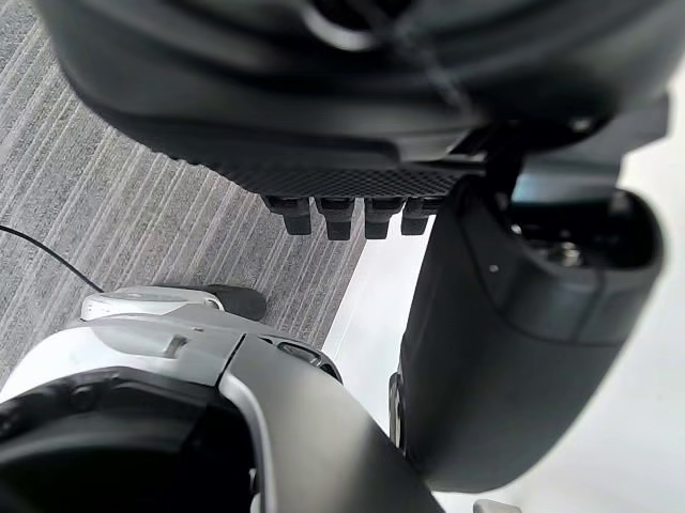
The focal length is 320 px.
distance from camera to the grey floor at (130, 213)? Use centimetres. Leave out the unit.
54.7

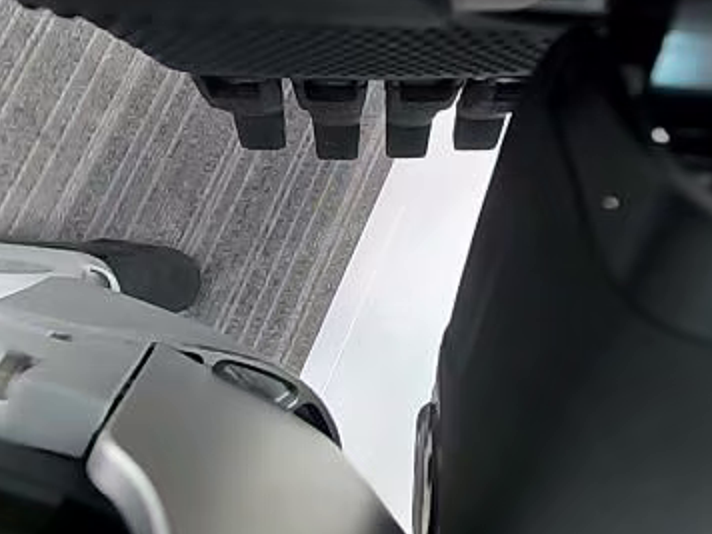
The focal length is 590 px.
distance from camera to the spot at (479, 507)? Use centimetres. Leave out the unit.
7.3

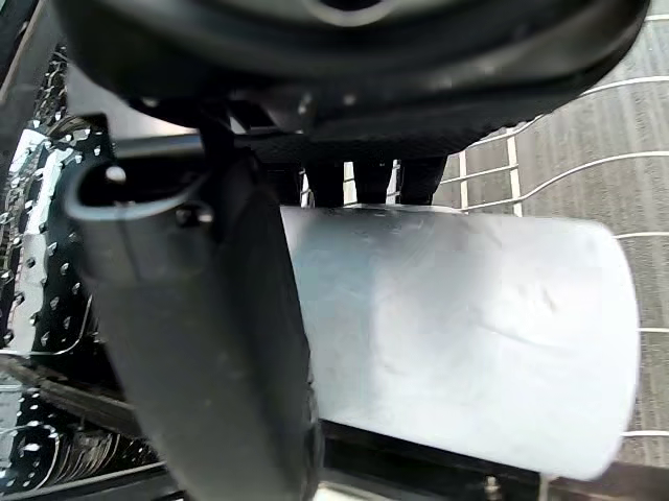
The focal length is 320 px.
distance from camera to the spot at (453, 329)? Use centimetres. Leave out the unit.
7.5

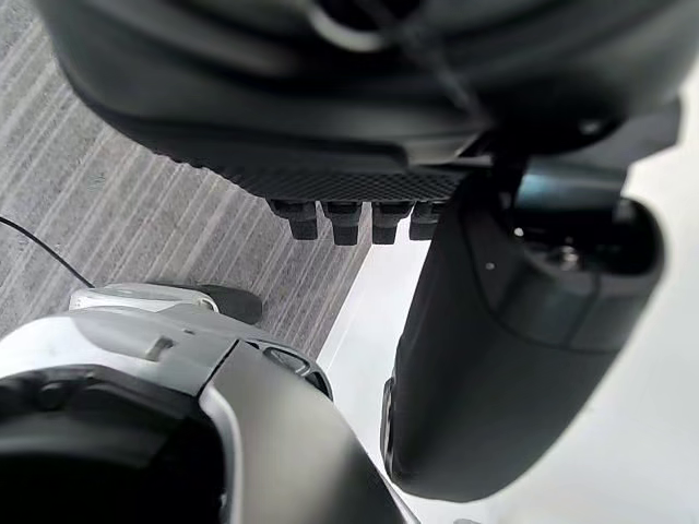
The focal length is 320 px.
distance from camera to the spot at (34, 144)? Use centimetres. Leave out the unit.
49.8

